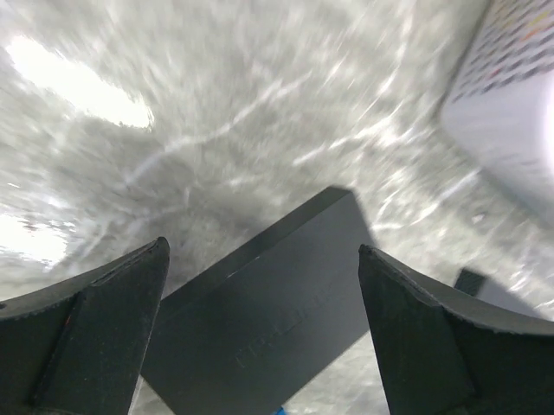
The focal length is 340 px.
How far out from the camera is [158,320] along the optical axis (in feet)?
0.588

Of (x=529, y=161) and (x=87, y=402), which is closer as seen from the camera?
(x=87, y=402)

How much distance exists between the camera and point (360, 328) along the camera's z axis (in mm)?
233

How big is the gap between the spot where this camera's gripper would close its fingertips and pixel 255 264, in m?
0.044

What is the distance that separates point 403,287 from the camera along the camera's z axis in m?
0.097

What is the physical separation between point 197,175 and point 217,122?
0.106 ft

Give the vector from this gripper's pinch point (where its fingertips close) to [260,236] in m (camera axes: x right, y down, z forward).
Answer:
(-0.004, -0.001, 0.063)

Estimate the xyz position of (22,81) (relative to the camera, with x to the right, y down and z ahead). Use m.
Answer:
(-0.116, -0.059, 0.153)

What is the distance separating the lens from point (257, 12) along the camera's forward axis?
0.629 feet

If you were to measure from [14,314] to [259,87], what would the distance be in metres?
0.167

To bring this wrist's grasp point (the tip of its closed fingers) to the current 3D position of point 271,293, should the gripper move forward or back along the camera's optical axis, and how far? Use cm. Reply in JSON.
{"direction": "forward", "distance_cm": 4.9}

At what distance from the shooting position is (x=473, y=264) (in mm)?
314

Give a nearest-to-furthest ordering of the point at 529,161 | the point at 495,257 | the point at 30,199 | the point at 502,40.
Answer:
1. the point at 30,199
2. the point at 529,161
3. the point at 502,40
4. the point at 495,257

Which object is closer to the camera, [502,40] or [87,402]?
[87,402]

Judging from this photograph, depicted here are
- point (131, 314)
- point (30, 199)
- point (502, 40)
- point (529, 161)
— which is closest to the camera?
point (131, 314)

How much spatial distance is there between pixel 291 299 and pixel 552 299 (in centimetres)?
36.3

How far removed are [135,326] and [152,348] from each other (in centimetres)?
7.0

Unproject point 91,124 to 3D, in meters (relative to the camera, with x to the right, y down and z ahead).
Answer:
(-0.092, -0.042, 0.168)

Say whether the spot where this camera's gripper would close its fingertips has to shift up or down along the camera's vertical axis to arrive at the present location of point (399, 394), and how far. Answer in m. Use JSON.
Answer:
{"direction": "down", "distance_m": 0.037}

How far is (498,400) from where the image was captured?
0.198 feet

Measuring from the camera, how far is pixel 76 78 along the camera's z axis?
0.162 meters

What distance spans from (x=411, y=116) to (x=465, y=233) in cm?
12.4

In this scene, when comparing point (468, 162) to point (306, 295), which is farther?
point (468, 162)

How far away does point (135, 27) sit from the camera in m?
0.168

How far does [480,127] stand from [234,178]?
0.161 meters

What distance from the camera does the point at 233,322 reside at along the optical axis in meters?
0.192

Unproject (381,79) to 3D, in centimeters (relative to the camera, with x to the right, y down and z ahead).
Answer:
(7.4, -9.1, 23.5)
